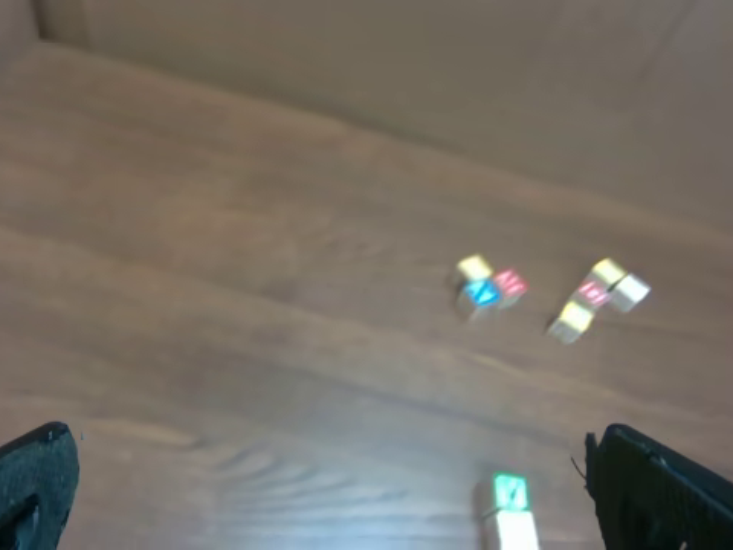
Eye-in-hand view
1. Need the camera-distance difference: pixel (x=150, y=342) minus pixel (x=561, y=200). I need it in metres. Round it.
-0.32
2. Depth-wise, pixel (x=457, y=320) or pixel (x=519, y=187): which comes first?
pixel (x=457, y=320)
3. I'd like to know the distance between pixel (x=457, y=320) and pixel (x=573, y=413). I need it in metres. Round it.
0.15
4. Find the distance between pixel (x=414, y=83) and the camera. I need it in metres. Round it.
0.73
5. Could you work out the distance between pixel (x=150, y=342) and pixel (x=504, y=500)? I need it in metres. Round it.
0.34
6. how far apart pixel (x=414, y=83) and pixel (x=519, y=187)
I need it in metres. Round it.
0.22
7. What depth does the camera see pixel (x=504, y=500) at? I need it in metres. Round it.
0.42
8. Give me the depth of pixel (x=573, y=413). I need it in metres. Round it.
0.53
